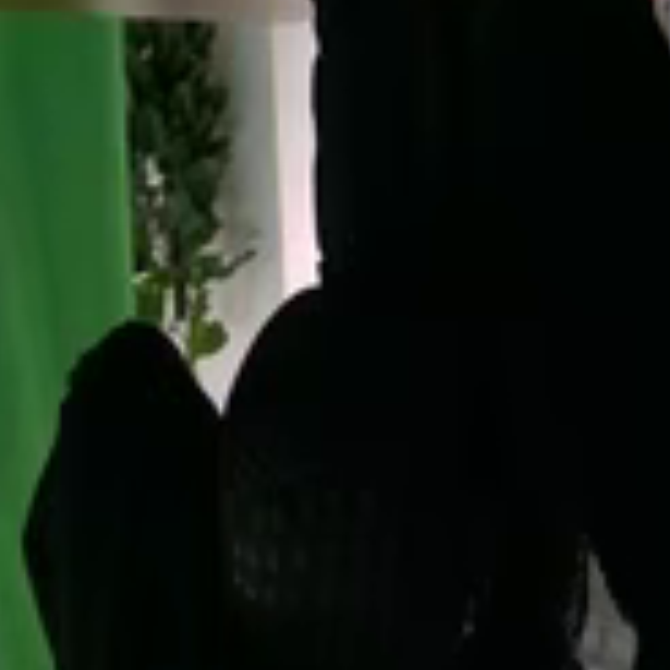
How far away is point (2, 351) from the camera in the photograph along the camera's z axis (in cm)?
122.9

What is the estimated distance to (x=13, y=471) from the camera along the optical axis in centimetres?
125.1

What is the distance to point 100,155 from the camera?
1.406 metres

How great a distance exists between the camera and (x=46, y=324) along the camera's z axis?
4.273 ft

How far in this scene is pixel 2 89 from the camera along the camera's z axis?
1.235 meters

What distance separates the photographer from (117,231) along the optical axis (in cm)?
143.9

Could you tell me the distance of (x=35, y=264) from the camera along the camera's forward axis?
128.4cm

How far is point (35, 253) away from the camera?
128.4 centimetres
